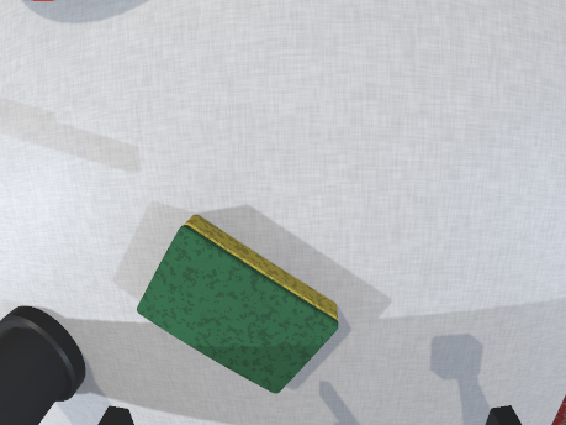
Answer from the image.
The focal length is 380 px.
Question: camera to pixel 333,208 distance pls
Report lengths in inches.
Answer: 9 inches

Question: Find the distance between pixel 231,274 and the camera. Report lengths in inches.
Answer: 8 inches

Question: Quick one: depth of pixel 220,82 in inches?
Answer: 8 inches

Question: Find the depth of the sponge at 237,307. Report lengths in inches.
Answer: 8 inches

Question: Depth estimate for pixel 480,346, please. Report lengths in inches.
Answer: 9 inches

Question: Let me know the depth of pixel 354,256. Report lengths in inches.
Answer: 9 inches

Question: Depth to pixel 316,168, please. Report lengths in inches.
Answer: 8 inches

